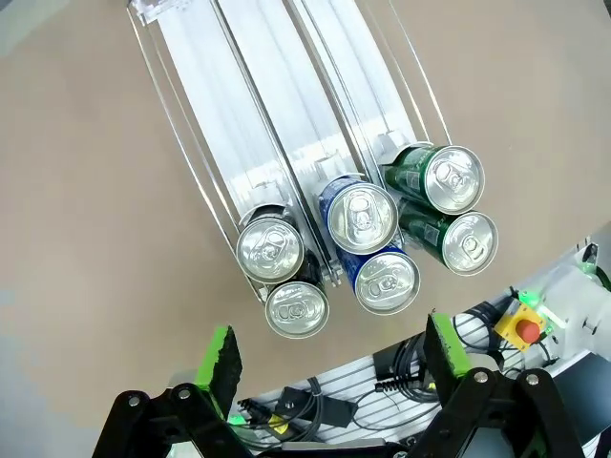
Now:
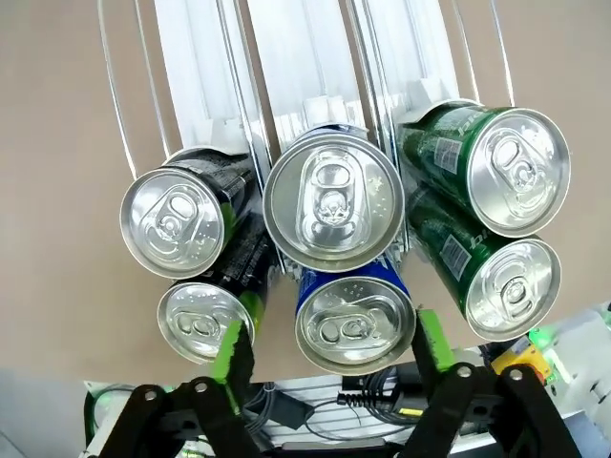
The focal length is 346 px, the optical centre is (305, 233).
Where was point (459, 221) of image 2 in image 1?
[429, 215]
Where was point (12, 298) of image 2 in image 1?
[85, 360]
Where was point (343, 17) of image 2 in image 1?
[328, 98]
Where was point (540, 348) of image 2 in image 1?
[533, 307]
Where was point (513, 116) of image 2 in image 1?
[444, 152]
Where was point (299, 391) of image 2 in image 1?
[342, 392]
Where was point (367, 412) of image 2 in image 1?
[402, 397]
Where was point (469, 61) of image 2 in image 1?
[417, 108]
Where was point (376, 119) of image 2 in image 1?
[364, 164]
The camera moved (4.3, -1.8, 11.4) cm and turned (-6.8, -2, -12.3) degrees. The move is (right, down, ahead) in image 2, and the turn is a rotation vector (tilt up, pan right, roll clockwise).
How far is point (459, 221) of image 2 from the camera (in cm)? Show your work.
In image 1: (429, 215)
Lens distortion: too large to triangulate
Estimated depth ≈ 16.3 cm
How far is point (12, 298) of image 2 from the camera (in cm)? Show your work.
In image 1: (85, 360)
Lens distortion: too large to triangulate
Estimated depth ≈ 32.7 cm
